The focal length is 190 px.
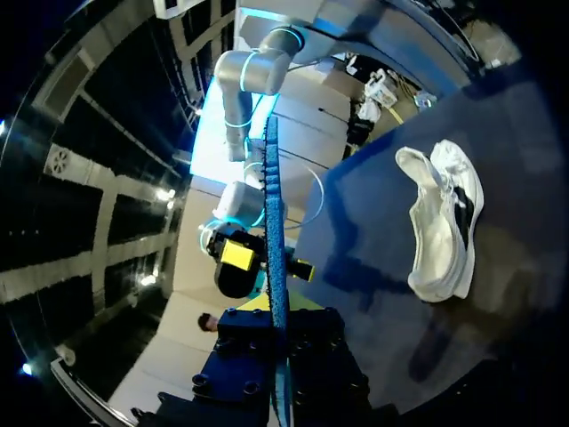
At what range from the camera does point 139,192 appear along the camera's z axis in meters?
3.57

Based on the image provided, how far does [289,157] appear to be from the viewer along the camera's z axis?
91.20 inches

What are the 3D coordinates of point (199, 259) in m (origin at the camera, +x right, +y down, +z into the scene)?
(-1.151, 0.571, 2.384)

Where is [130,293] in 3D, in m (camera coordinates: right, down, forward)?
(-4.311, 2.121, 3.688)

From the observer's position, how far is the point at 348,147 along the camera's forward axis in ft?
7.99

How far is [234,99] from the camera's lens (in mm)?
441

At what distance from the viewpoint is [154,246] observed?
4.61 m

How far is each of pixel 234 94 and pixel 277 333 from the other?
1.787 feet

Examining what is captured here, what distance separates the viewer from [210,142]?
165.3cm

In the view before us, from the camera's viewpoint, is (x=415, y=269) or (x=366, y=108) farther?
(x=366, y=108)

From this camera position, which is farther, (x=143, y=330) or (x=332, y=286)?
(x=143, y=330)

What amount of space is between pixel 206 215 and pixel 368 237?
7.161 feet

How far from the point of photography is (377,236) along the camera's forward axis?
0.45m

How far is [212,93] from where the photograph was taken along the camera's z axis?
1386 mm

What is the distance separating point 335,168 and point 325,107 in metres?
2.11

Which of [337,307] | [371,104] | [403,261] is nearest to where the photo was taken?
[403,261]

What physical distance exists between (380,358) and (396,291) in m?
0.15

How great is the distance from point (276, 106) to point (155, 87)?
3146mm

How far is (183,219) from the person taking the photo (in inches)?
89.45

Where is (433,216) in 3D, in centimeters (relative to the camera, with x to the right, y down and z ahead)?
(25.6, -0.2, 24.4)

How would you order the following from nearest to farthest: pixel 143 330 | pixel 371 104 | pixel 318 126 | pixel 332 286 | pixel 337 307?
1. pixel 337 307
2. pixel 332 286
3. pixel 371 104
4. pixel 318 126
5. pixel 143 330

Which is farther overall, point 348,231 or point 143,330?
point 143,330

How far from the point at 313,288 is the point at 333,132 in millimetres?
2306
